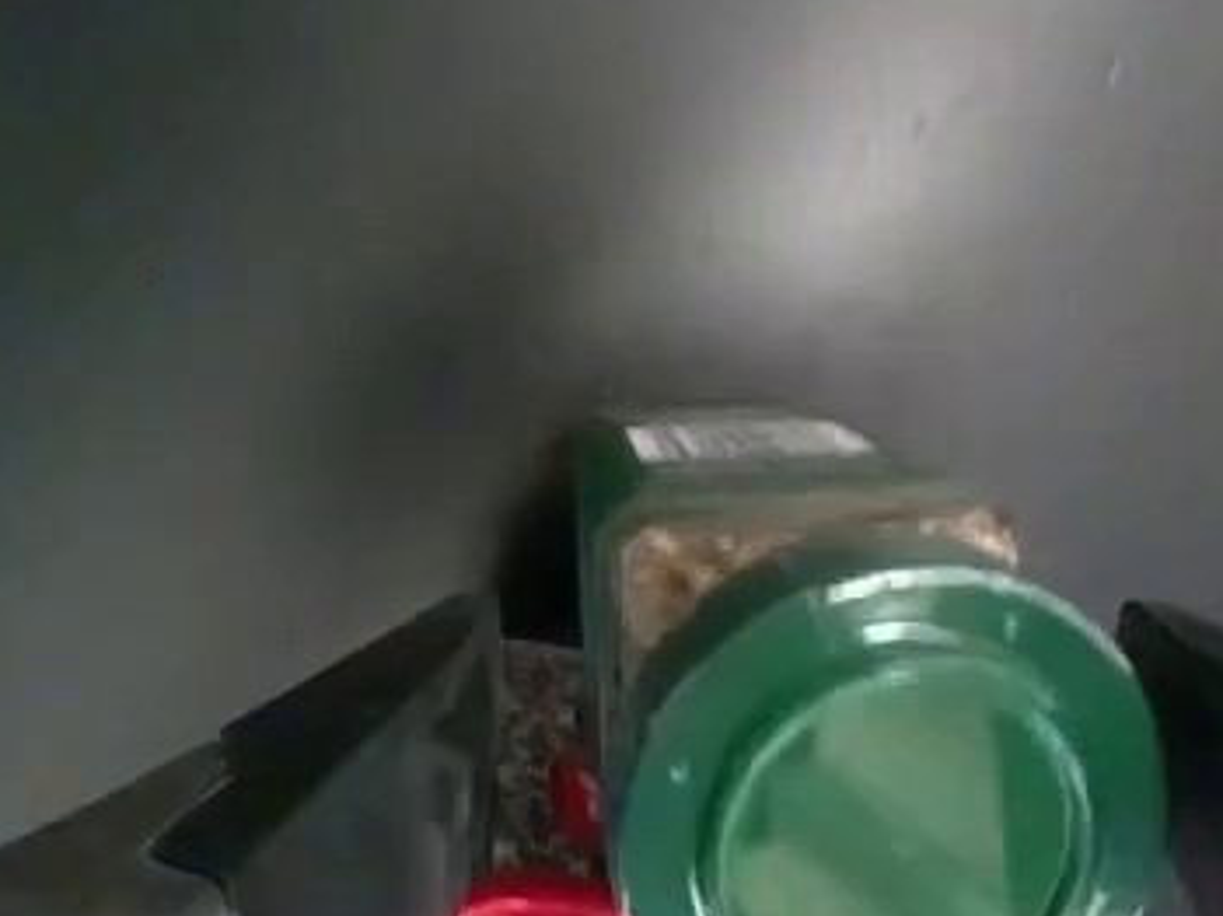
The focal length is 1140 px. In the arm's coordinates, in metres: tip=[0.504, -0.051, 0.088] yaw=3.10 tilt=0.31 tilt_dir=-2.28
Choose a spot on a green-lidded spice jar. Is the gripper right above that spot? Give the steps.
Green-lidded spice jar: pixel (878, 732)
Spot straight below the gripper: (827, 647)
Offset right in the image ≈ -0.003 m
Offset up in the image ≈ 0.001 m
Image right, in the arm's axes = (cos(yaw), sin(yaw)) = (cos(3.10), sin(3.10)) = (-0.999, 0.042)
Image up, in the arm's axes = (-sin(yaw), cos(yaw)) = (-0.042, -0.999)
Move = offset right * image right + offset up * image up = -0.003 * (-0.999, 0.042) + 0.001 * (-0.042, -0.999) = (0.003, -0.001) m
Goal = tip + move = (0.504, -0.051) + (0.003, -0.001) = (0.507, -0.052) m
Distance to move = sqrt(0.003^2 + (-0.001)^2) = 0.003 m
Lined up (within 0.02 m)? 0.003 < 0.02, so yes
